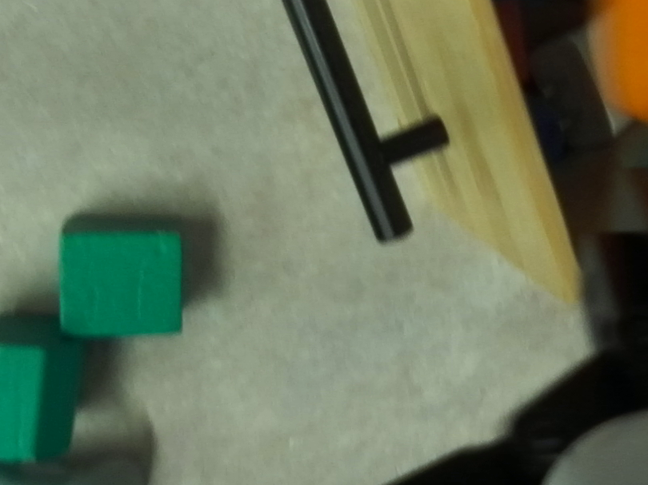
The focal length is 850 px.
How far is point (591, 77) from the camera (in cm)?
30.3
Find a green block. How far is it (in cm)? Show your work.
Pixel: (22, 360)
Endpoints: (11, 461), (27, 316)
Size in the image = √((27 − 11)² + (461 − 316)²) = 146 px
True size ≈ 5.0 cm
Depth = focal length × true size / size in the image = 850 × 5.0 / 146 = 29.1 cm
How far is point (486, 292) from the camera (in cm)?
36.6
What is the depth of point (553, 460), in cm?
8.8
